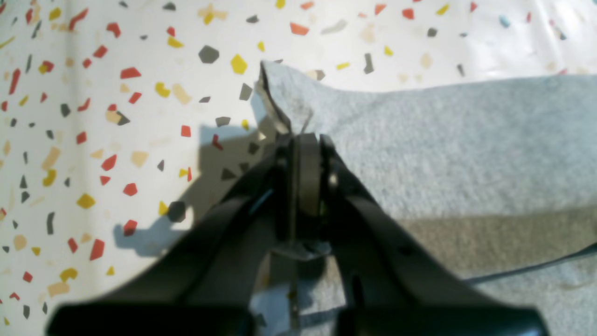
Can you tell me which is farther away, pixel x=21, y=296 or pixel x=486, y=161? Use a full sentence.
In terms of distance to the camera, between pixel x=21, y=296 and pixel x=486, y=161 the larger belongs to pixel x=21, y=296.
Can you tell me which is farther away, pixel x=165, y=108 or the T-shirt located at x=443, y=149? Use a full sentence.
In terms of distance to the camera, between pixel x=165, y=108 and the T-shirt located at x=443, y=149 the larger belongs to pixel x=165, y=108.
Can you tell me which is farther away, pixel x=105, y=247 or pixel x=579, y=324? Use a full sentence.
In terms of distance to the camera, between pixel x=105, y=247 and pixel x=579, y=324 the larger belongs to pixel x=105, y=247.
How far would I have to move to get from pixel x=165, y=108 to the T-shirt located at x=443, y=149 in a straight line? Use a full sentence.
Taking depth into account, pixel x=165, y=108 and the T-shirt located at x=443, y=149 are 0.187 m apart.
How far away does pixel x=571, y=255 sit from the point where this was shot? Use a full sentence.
Relative to the camera, pixel x=571, y=255 sits at a depth of 0.139 m.
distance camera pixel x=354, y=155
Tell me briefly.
The camera sees pixel x=354, y=155 at a depth of 0.149 m.
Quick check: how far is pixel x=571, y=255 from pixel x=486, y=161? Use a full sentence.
Pixel x=486, y=161 lies at a distance from pixel x=571, y=255 of about 0.069 m.
